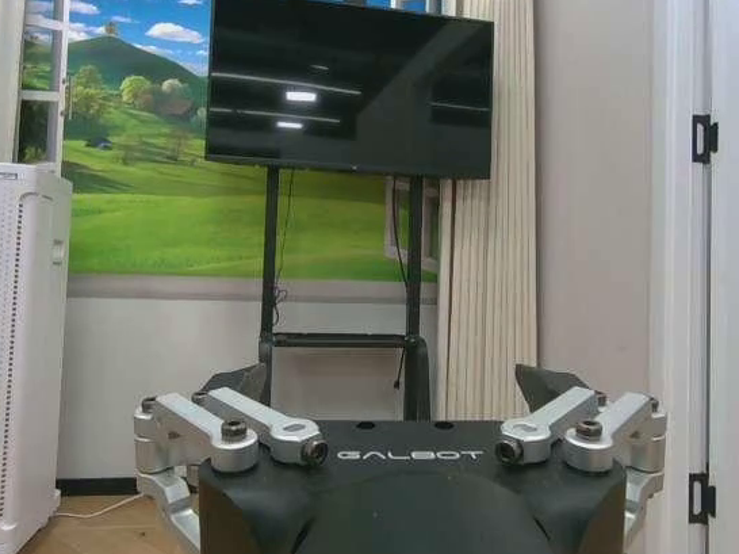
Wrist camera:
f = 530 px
Q1. To pick up the television, how wide is it across (feet)? Round it. Reply in plain English.
A1. From the image, the width of the television is estimated at 2 ft.

Q2. how long is the television
[feet] Round it. Reply in plain English.
A2. The longest measurement of the television is around 3 ft.

